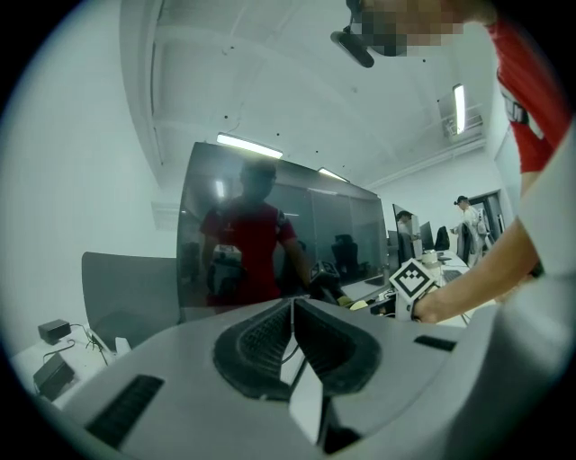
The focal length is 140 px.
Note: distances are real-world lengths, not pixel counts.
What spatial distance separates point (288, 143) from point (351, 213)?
306.4 cm

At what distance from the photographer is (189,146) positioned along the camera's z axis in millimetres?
2332

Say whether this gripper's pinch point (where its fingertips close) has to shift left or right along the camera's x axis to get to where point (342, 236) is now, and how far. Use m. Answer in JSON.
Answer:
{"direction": "right", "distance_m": 0.142}

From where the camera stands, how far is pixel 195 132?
81.56 inches

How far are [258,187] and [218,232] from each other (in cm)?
11.6

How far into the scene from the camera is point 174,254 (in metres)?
2.45

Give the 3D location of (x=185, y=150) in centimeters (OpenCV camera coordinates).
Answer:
(-234.7, -180.5, 238.0)

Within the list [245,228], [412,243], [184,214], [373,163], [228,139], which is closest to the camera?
[184,214]

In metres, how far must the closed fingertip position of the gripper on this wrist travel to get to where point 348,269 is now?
0.32

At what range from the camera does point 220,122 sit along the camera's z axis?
2042 mm

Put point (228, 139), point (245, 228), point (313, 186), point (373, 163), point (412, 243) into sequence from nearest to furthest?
1. point (245, 228)
2. point (313, 186)
3. point (412, 243)
4. point (228, 139)
5. point (373, 163)

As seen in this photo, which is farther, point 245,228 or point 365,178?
point 365,178

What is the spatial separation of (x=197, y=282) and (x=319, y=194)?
323mm

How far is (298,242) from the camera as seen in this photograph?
0.29 m

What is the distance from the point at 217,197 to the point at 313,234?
0.22m

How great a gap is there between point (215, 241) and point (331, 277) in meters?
0.28

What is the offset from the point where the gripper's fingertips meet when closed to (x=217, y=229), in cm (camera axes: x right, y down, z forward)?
(-13.1, -5.3, 10.6)

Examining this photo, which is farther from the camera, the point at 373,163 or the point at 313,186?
the point at 373,163

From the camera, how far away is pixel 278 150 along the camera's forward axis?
2322 millimetres

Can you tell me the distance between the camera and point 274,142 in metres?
2.71

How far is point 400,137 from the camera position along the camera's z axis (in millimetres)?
2345

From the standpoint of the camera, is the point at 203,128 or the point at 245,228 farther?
the point at 203,128

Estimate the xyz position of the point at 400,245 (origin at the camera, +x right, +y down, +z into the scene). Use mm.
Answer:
(546, 80, 558)

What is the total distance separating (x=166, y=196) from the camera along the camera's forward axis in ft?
7.89

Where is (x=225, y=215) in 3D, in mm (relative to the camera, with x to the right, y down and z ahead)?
(-111, -25, 223)

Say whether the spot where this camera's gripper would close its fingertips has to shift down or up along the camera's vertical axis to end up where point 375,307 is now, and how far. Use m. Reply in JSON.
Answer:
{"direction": "down", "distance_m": 0.114}

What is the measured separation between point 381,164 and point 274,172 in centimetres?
459.4
